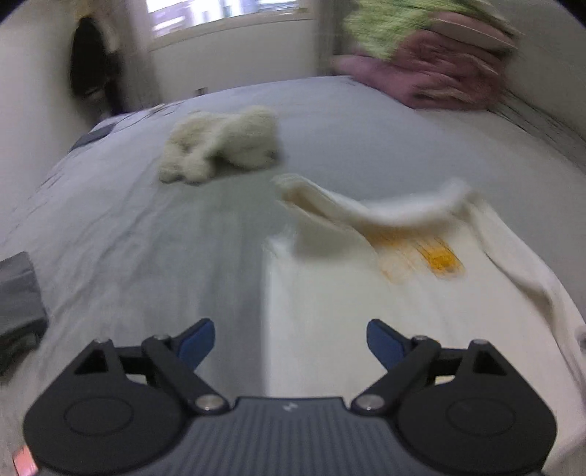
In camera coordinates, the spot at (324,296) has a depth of 287 mm.
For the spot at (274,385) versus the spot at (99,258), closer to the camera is the spot at (274,385).
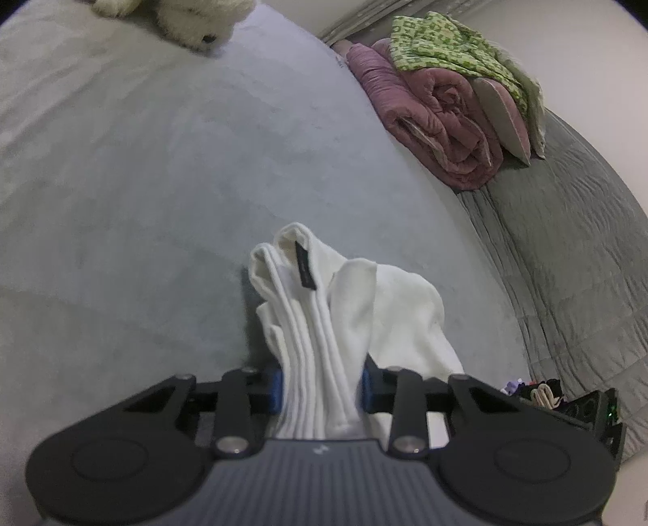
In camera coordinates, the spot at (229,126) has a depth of 248 mm.
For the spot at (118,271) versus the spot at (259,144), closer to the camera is the spot at (118,271).
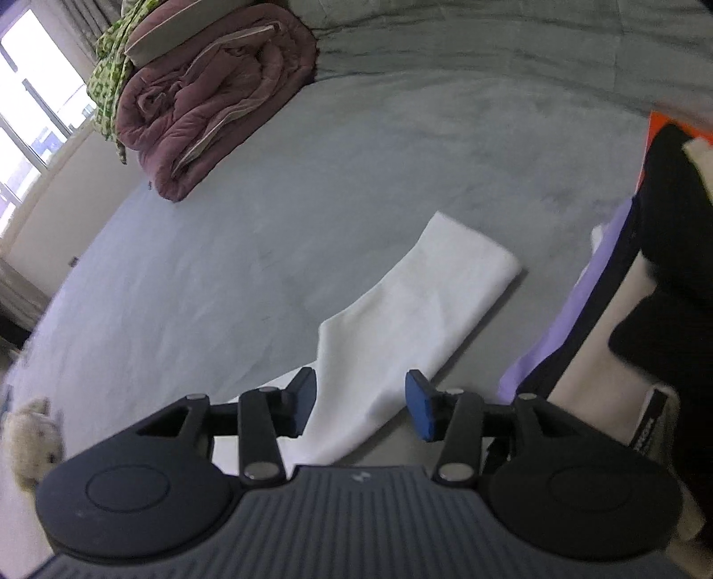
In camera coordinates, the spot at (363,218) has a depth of 316 mm.
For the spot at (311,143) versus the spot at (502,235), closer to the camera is the spot at (502,235).
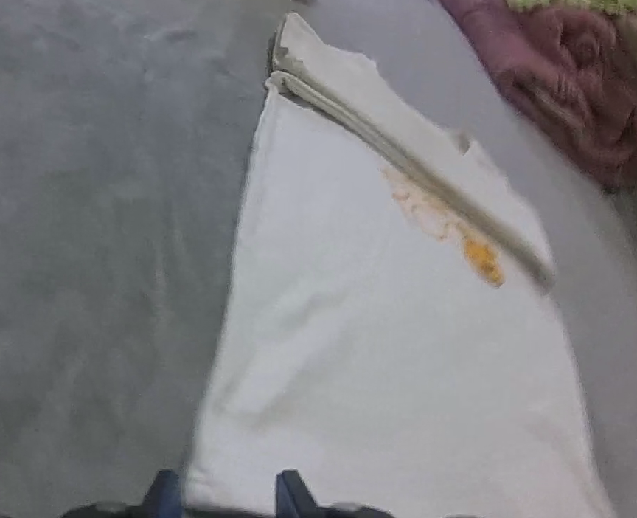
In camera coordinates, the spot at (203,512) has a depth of 176 mm.
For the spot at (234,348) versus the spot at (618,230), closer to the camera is the spot at (234,348).
